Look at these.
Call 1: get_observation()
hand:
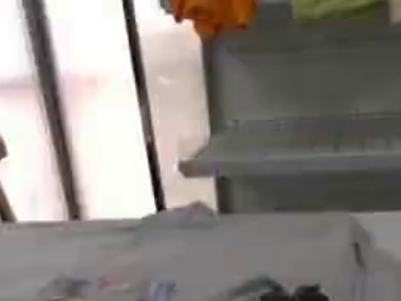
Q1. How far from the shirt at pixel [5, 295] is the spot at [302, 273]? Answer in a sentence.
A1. The estimated distance from the shirt at pixel [5, 295] to the spot at [302, 273] is 29.0 centimeters.

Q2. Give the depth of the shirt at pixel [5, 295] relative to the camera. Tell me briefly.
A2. The shirt at pixel [5, 295] sits 52.9 centimeters from the camera.

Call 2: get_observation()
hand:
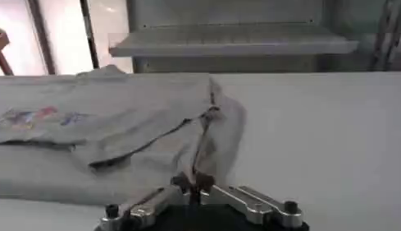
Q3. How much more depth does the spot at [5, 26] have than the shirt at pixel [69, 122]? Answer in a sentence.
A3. The depth of the spot at [5, 26] minus the depth of the shirt at pixel [69, 122] comes out to 137.1 centimeters.

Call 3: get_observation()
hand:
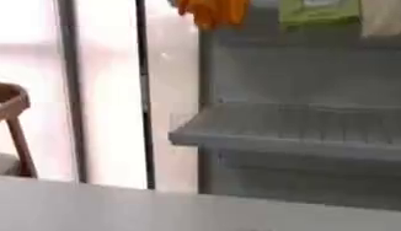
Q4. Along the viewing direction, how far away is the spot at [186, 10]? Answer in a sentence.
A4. The estimated depth of the spot at [186, 10] from the camera is 107.2 centimeters.

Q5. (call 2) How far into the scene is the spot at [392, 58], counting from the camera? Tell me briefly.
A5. The scene depth at the spot at [392, 58] is 89.7 centimeters.

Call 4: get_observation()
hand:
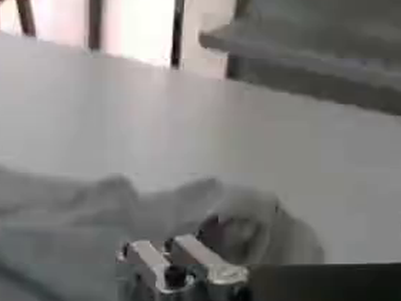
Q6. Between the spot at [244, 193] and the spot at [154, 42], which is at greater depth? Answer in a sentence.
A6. Seen from the camera, of the spot at [244, 193] and the spot at [154, 42] the further one is the spot at [154, 42].

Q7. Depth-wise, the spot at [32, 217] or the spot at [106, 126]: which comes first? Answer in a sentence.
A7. Of the spot at [32, 217] and the spot at [106, 126], the shallower in depth is the spot at [32, 217].

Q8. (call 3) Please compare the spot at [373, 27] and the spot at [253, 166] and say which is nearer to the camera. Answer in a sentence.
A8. Weighing the spot at [373, 27] against the spot at [253, 166] for camera distance, the nearer is the spot at [373, 27].

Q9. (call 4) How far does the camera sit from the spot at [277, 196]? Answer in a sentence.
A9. The spot at [277, 196] appears at a camera distance of 38.7 centimeters.

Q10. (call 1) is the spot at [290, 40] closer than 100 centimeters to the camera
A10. No.

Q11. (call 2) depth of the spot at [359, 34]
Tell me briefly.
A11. The spot at [359, 34] is at a depth of 99.7 centimeters.

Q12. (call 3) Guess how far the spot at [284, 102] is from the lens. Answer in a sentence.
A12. The distance from the camera to the spot at [284, 102] is 141.9 centimeters.

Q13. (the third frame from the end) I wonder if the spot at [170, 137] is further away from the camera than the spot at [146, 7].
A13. No.

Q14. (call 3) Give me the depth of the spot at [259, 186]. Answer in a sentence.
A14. From the lens, the spot at [259, 186] is about 147.4 centimeters away.

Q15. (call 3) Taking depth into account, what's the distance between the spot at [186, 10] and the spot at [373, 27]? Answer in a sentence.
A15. Between the spot at [186, 10] and the spot at [373, 27], the distance is 45.8 centimeters.

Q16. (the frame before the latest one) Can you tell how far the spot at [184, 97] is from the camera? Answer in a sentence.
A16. The camera sees the spot at [184, 97] at a depth of 160.6 centimeters.

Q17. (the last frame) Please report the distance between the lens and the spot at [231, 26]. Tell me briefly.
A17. The spot at [231, 26] sits 134.9 centimeters from the camera.

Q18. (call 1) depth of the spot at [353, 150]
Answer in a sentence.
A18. In camera coordinates, the spot at [353, 150] has a depth of 113.4 centimeters.

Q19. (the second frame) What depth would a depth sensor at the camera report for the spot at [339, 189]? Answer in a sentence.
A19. The spot at [339, 189] has a depth from the camera of 23.1 centimeters.

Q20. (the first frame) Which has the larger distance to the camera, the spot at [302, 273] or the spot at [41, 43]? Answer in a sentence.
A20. Of the spot at [302, 273] and the spot at [41, 43], the more distant from the viewpoint is the spot at [41, 43].

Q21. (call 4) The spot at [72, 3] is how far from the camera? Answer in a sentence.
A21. The picture puts the spot at [72, 3] at a depth of 210.5 centimeters.

